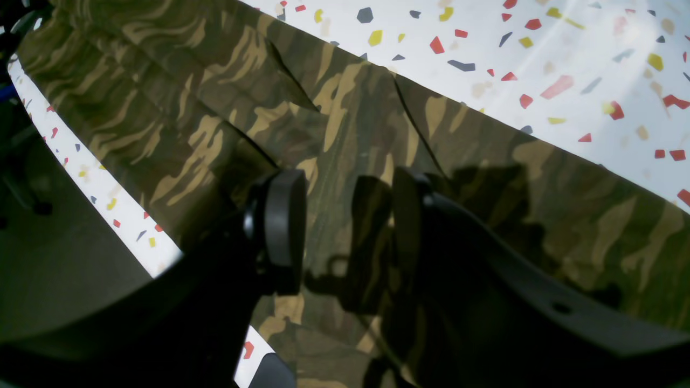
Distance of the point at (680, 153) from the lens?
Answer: 0.184 metres
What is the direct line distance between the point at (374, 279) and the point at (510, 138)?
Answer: 0.136 metres
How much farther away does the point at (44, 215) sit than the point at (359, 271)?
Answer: 1.221 metres
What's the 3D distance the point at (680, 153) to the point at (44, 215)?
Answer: 2.111 metres
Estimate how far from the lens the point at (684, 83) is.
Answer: 0.188 metres
